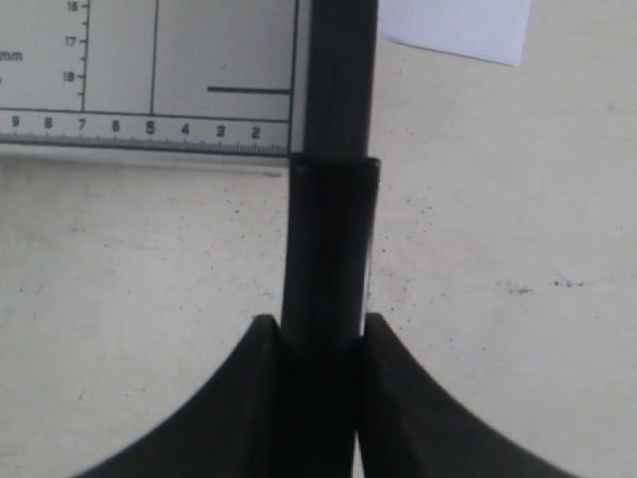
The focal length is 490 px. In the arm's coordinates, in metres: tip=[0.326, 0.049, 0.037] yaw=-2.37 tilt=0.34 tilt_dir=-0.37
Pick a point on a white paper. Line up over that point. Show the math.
White paper: at (479, 29)
Spot straight below the gripper: (315, 349)
Error right in the image ≈ 0.045 m
Error up in the image ≈ 0.092 m
Image right, in the arm's axes = (cos(yaw), sin(yaw)) = (cos(-2.37), sin(-2.37)) = (-0.717, -0.697)
Image up, in the arm's axes = (-sin(yaw), cos(yaw)) = (0.697, -0.717)
Move = error right · image right + error up · image up = 0.045 · (-0.717, -0.697) + 0.092 · (0.697, -0.717) = (0.032, -0.097) m
New position = tip + move = (0.326, 0.049) + (0.032, -0.097) = (0.358, -0.048) m
Length of the move = √(0.032² + (-0.097)²) = 0.102 m
Lined up before moving (within 0.02 m)? 0.102 ≥ 0.02, so no
